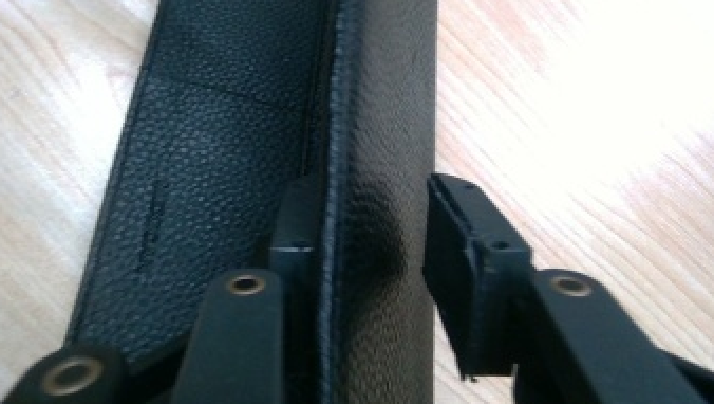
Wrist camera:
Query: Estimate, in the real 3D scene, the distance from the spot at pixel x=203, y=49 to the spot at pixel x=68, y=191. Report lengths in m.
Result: 0.058 metres
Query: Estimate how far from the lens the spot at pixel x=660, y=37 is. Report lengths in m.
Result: 0.268 metres
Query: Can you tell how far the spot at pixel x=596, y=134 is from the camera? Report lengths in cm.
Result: 22.2 centimetres
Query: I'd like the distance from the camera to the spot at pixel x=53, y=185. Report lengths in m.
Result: 0.126 metres
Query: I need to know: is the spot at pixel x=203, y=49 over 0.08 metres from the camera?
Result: Yep
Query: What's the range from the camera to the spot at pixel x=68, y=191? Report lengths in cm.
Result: 12.7 centimetres
